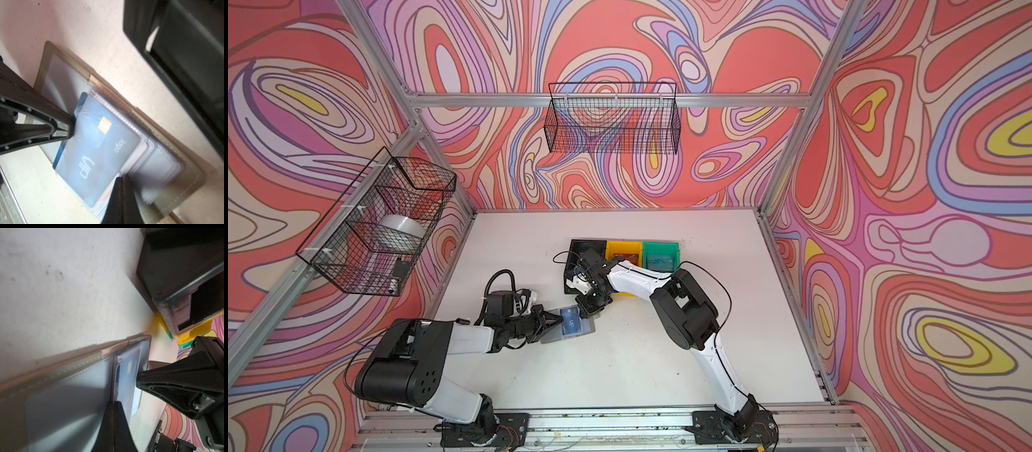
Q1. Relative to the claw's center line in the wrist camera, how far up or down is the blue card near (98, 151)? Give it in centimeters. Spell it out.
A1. Up: two centimetres.

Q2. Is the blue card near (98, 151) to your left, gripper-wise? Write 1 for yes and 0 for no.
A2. 1

